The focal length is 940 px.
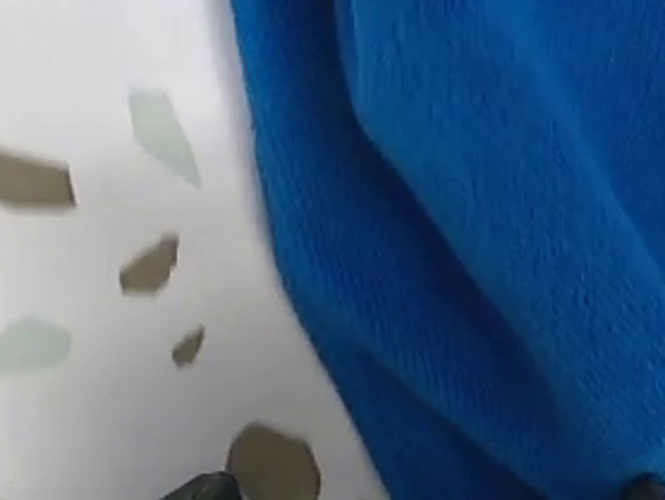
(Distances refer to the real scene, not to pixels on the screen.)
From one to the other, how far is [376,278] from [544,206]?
28 mm

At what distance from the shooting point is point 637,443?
135 millimetres

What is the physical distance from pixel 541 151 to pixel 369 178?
0.026 metres

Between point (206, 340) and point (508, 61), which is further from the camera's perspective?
point (206, 340)

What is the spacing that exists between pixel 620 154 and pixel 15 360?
0.311ft

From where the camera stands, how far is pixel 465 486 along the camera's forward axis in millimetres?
154

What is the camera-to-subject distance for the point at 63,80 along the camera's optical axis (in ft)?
0.445

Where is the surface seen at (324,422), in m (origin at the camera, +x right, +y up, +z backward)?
(-0.001, -0.029, -0.156)

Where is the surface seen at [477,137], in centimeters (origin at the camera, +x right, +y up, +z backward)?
(2.0, 1.5, -12.6)

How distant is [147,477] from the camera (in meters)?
0.151

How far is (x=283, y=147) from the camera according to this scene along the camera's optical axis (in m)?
0.139

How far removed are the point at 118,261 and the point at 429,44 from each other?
5.6cm

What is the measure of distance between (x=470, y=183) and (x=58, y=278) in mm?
61

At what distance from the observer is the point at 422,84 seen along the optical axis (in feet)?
0.405

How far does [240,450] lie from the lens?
15.4 centimetres

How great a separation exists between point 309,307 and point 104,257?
0.031 meters

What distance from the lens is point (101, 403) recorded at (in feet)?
0.482

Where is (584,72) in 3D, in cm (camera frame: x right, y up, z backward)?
(3.8, 2.6, -13.8)

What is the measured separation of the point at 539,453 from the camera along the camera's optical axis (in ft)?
0.463

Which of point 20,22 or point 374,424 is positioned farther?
point 374,424
